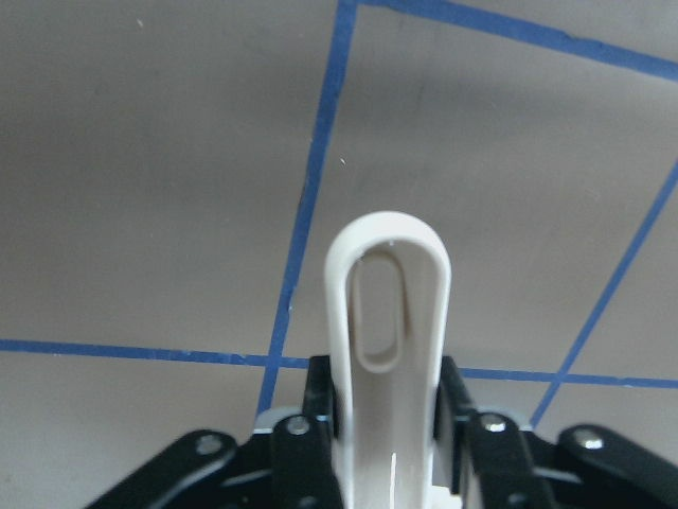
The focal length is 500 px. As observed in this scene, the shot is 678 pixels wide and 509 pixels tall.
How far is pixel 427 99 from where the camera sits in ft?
0.893

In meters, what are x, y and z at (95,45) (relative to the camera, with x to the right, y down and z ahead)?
(-0.118, -0.098, 0.232)

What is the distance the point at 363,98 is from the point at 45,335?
9.44 inches

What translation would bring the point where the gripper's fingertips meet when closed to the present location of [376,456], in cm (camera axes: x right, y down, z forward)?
(-0.2, 2.9, 0.4)

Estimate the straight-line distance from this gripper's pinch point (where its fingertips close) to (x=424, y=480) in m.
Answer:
0.036

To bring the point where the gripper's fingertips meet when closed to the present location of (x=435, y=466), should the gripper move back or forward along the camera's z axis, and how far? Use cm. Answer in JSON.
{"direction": "forward", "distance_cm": 9.7}

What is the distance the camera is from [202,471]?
95 mm

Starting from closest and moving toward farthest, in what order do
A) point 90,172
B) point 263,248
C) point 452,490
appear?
point 452,490, point 90,172, point 263,248

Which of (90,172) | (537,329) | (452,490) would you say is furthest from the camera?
(537,329)

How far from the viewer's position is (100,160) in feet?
0.847

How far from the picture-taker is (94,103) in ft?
0.801

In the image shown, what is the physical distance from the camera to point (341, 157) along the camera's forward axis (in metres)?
0.280

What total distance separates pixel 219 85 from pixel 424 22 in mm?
109

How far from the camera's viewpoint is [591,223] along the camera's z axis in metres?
0.333

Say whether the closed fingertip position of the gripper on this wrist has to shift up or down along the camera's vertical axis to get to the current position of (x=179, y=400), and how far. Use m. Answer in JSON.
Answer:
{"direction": "down", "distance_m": 0.065}

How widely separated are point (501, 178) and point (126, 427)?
12.13 inches

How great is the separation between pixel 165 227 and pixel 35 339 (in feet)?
0.374

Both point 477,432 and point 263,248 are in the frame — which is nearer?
point 477,432

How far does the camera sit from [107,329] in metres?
0.310

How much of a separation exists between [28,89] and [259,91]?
0.358ft

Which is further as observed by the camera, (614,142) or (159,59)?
(614,142)

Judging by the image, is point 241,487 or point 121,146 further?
point 121,146

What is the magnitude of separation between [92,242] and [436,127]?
0.674ft

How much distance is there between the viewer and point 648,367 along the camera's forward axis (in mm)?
420

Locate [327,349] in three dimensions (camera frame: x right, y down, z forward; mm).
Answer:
(-14, 68, 350)

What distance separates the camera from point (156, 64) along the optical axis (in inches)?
9.45

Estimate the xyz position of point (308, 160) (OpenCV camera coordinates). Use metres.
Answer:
(-0.022, -0.052, 0.278)
